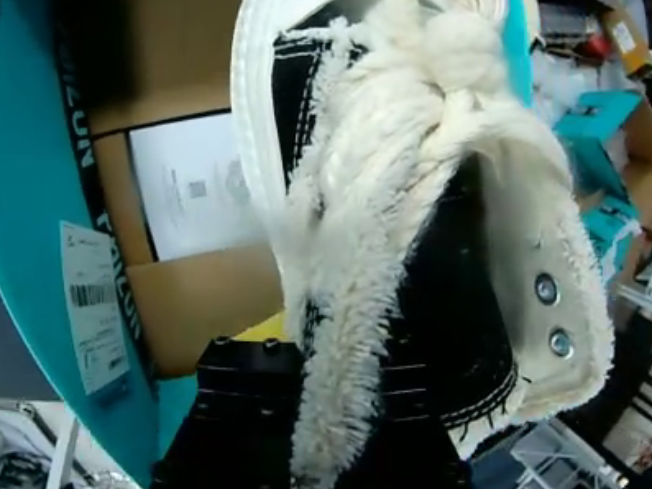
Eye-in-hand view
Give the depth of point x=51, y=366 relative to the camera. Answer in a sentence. In camera coordinates, point x=51, y=366 has a depth of 13.3 cm.
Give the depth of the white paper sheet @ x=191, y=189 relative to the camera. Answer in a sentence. In camera coordinates, the white paper sheet @ x=191, y=189 has a depth of 26.4 cm.
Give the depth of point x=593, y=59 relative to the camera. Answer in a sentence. In camera coordinates, point x=593, y=59 has a depth of 105.5 cm.
